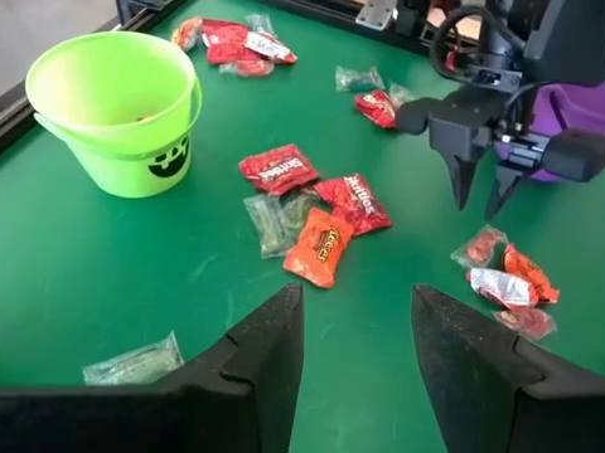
### In the camera image, which one lacks the other on its left side: the orange candy near x=314, y=256 or the pale greenish crinkly-wrapped sweet near x=138, y=366?
the pale greenish crinkly-wrapped sweet

### Suppose the red candy packet near x=277, y=170 stays put and the pale greenish crinkly-wrapped sweet near x=138, y=366 is blown toward it. Would the pale greenish crinkly-wrapped sweet near x=138, y=366 drift to the right in the photo?
yes

### Scrolling through this picture from its lower end, which of the pale greenish crinkly-wrapped sweet near x=138, y=366 or the red candy packet near x=277, y=170 do you come across first?
the pale greenish crinkly-wrapped sweet

